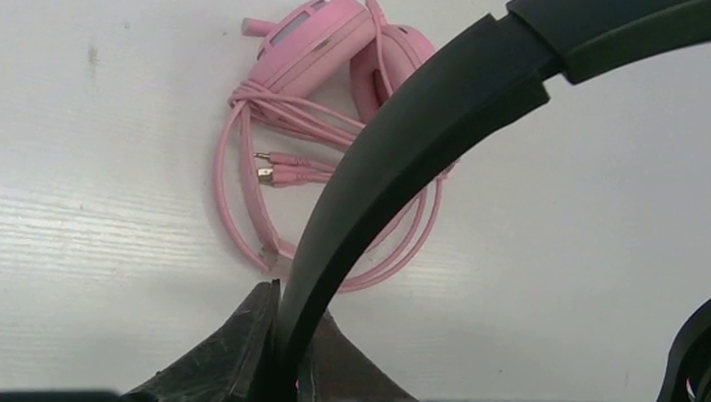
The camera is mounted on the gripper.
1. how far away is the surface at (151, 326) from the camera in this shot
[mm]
392 millimetres
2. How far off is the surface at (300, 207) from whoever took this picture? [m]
0.45 metres
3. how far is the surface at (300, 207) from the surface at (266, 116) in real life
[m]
0.08 metres
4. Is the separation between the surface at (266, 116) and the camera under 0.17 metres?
no
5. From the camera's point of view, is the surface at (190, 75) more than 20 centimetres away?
yes
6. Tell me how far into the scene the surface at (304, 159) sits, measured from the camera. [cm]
45 centimetres
